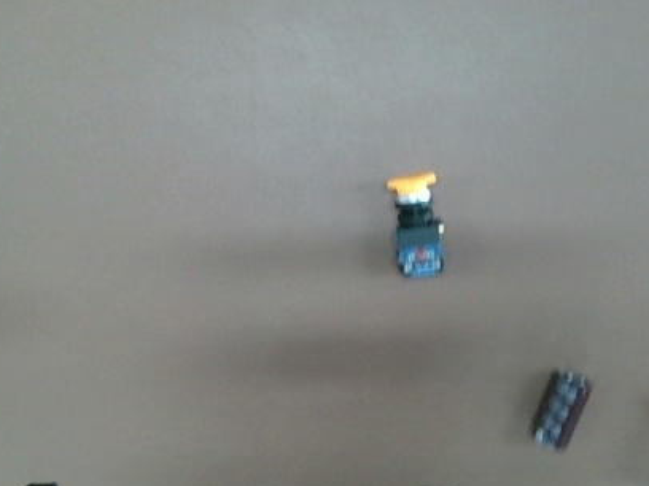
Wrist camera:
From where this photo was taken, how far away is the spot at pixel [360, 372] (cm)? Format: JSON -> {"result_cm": 53.9}
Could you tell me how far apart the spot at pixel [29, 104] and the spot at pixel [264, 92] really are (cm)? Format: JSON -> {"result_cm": 20.3}
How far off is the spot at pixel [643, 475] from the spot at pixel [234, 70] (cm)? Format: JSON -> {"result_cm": 49.4}
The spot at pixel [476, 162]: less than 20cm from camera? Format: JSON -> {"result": false}
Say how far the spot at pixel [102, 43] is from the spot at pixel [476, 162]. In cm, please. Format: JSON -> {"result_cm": 32.1}
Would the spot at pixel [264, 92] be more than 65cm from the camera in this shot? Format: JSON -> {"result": false}
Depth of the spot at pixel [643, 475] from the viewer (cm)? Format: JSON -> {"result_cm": 54.2}
